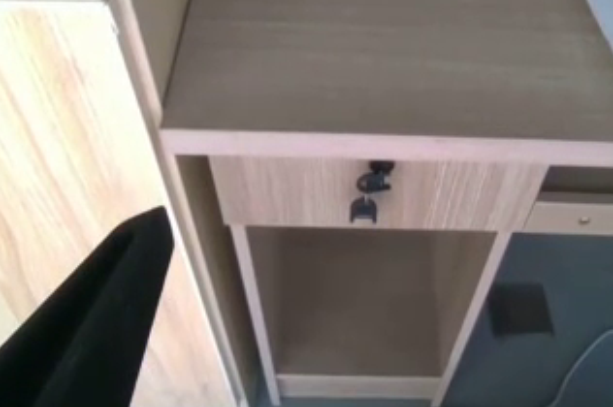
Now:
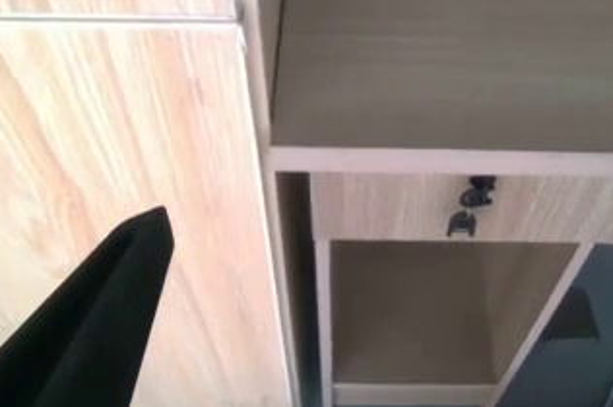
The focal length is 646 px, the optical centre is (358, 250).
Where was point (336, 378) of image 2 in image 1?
[279, 369]
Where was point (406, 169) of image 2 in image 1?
[298, 153]
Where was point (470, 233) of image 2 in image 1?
[373, 219]
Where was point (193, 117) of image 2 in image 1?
[76, 97]
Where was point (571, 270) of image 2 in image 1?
[492, 260]
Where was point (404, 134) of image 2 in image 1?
[295, 118]
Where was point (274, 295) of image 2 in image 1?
[191, 281]
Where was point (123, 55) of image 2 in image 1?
out of view
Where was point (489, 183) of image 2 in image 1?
[387, 168]
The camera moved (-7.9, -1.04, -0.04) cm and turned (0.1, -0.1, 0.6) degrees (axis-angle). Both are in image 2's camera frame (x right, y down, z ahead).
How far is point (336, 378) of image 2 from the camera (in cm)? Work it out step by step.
Same point in image 1: (279, 369)
Lens distortion: small
Without the rotation = (279, 369) rotated by (-0.1, 0.1, -0.6) degrees = (281, 371)
Parallax in x = 281 - 336 = -55 px
Pixels from centre = 281 - 358 = -77 px
Depth = (focal length * move right - pixels from centre * move ahead) / parallax = (646 * (-7.9) - (-77) * (-0.04)) / (-55) = (-5103.4 - 3.08) / (-55) = -5106.48 / (-55) = 92.8 cm
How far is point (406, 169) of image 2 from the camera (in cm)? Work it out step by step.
Same point in image 1: (298, 153)
Lens distortion: small
Without the rotation = (298, 153) rotated by (-0.1, 0.1, -0.6) degrees = (298, 155)
Parallax in x = 298 - 406 = -108 px
Pixels from centre = 298 - 358 = -60 px
Depth = (focal length * move right - pixels from centre * move ahead) / parallax = (646 * (-7.9) - (-60) * (-0.04)) / (-108) = (-5103.4 - 2.4) / (-108) = -5105.8 / (-108) = 47.3 cm
